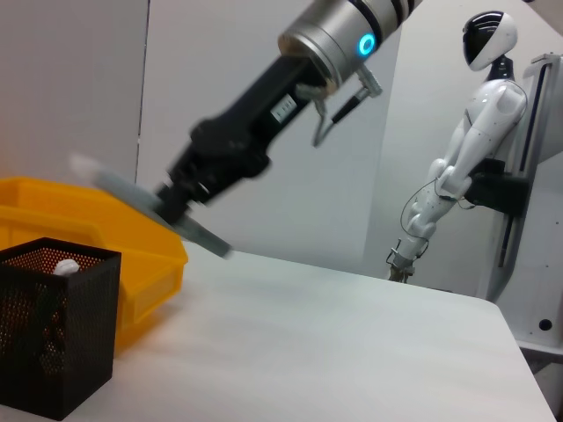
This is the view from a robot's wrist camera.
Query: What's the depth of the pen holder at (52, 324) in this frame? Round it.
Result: Approximately 37 centimeters.
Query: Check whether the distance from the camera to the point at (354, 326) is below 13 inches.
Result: no
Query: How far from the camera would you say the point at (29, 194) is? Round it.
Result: The point at (29, 194) sits about 63 centimeters away.
